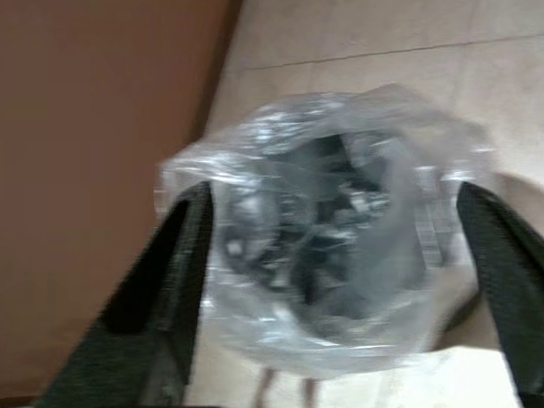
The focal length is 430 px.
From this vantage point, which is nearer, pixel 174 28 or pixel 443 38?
pixel 443 38

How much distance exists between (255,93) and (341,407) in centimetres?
64.2

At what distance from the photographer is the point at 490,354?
51.6cm

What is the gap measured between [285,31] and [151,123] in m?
0.35

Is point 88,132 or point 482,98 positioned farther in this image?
point 88,132

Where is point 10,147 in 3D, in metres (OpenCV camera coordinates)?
(-0.467, -0.100, 0.813)

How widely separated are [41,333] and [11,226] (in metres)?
0.22

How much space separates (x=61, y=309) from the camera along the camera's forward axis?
0.91 m

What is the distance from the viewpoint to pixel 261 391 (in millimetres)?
754

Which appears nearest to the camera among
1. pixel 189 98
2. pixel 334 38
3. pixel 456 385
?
pixel 456 385

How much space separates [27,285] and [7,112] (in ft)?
1.06

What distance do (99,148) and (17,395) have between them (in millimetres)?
512

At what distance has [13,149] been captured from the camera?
2.680 ft

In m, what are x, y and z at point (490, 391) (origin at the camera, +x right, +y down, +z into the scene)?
(0.268, 0.231, 0.505)

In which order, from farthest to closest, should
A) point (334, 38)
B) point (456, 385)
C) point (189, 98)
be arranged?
point (189, 98), point (334, 38), point (456, 385)

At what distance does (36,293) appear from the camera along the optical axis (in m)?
0.87

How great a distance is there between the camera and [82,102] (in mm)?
884

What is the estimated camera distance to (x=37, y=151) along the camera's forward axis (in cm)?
84.3

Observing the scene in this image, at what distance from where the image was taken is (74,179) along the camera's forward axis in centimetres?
89.2

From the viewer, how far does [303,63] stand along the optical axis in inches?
33.74

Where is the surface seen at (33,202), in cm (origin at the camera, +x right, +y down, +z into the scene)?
(-44.8, -0.2, 84.9)

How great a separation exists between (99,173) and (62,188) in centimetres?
7.6

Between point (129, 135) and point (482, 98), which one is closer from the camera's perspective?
point (482, 98)
